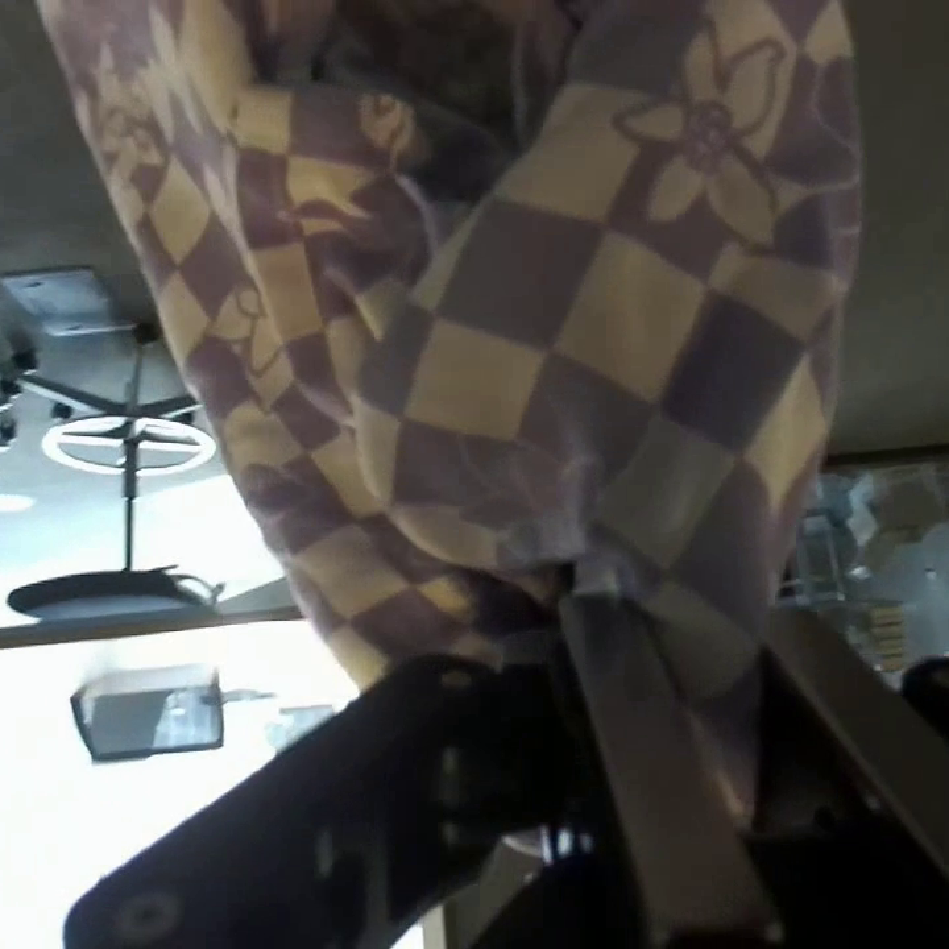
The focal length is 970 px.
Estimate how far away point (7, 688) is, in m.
2.695
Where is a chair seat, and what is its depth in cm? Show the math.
Position in the image: (116, 591)
Opposite edges: (7, 600), (190, 589)
Size in pixels = sqrt((190 - 7)^2 + (600 - 589)^2) = 183 px
Actual size: about 50.5 cm
Depth = focal length * actual size / size in pixels = 970 * 50.5 / 183 = 267.7 cm
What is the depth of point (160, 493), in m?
4.186
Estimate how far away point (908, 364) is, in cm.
382.8
